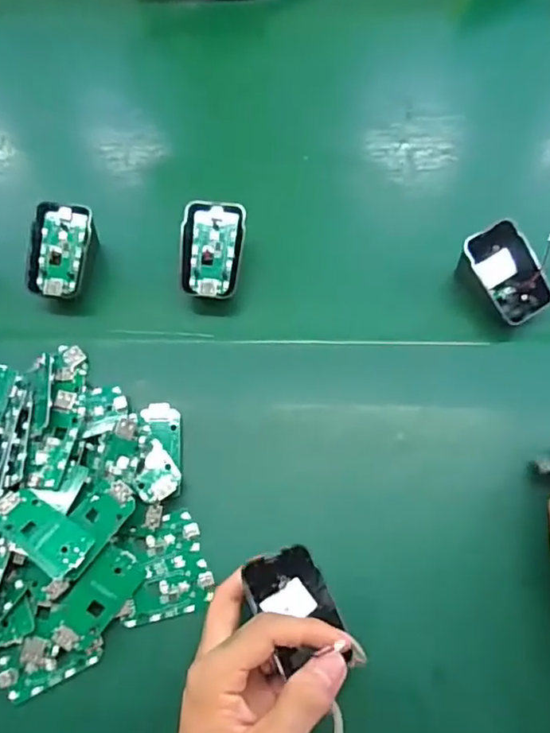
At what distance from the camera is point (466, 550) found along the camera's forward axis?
0.36m

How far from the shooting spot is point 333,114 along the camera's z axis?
71.4cm

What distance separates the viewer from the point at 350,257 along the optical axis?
0.78 metres

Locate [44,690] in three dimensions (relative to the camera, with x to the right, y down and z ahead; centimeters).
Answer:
(-13.8, 19.4, 32.5)

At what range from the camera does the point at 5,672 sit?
12.94 inches

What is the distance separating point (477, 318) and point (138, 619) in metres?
0.32

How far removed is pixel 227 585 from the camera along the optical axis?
12.52 inches

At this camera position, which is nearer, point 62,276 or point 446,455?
point 446,455

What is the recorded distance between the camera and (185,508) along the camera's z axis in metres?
0.37

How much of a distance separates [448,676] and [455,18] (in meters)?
0.65

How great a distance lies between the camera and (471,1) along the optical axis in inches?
25.33

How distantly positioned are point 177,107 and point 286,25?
0.479 ft

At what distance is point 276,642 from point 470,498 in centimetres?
17.1

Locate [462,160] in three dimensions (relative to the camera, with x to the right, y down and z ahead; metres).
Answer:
(0.228, -0.249, 0.729)

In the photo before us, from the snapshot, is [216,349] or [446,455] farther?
[216,349]

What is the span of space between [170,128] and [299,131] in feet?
0.51

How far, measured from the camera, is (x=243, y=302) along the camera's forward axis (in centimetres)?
76.2

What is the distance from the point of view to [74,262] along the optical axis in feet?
1.42

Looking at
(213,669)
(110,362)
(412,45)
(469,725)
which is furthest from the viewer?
(412,45)

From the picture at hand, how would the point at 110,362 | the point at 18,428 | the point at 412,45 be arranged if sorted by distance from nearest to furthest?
the point at 18,428, the point at 110,362, the point at 412,45

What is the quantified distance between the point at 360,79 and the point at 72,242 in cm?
43.0

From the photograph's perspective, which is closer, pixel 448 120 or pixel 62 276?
pixel 62 276

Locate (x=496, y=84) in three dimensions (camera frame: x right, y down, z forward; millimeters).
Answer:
(254, -320, 693)
